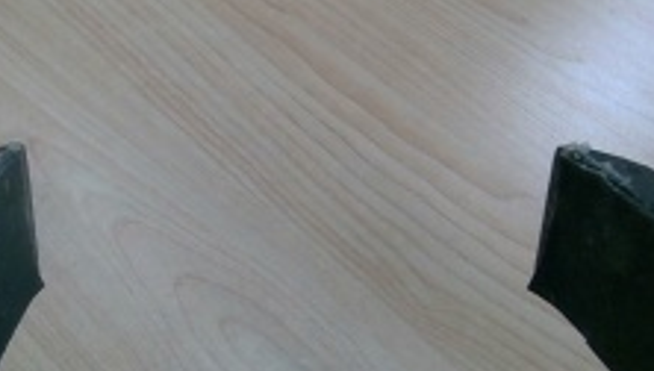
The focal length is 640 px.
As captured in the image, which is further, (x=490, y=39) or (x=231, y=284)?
(x=490, y=39)

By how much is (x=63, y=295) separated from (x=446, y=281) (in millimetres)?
137

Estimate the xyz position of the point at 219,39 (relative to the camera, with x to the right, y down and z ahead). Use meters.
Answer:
(-0.047, -0.064, 0.275)

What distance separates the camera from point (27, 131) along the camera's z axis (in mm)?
227

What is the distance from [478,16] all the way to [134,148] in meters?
0.190

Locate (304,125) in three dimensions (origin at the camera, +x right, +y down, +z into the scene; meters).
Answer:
(-0.010, -0.025, 0.264)

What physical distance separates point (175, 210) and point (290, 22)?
4.43 inches

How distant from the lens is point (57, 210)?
0.215 m

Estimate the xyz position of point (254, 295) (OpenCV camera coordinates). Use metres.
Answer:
(-0.025, 0.038, 0.221)

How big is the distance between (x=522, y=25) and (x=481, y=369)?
18.5 centimetres

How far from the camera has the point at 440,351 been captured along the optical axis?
231 millimetres

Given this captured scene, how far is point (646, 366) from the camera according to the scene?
0.288 ft

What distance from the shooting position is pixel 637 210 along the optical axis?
0.285 feet

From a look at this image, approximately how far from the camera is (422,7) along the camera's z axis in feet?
1.059

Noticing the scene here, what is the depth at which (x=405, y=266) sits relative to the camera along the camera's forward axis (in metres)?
0.244

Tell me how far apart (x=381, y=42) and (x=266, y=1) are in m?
0.057

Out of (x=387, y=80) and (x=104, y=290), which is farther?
(x=387, y=80)

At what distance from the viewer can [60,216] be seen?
215 mm

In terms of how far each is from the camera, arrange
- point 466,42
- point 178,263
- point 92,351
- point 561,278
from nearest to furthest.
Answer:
point 561,278 → point 92,351 → point 178,263 → point 466,42

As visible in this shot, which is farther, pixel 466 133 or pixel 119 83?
pixel 466 133

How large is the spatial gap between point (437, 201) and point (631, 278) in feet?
0.574

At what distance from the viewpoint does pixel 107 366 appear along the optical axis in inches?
7.67

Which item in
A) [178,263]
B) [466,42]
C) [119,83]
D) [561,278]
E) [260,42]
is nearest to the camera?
[561,278]
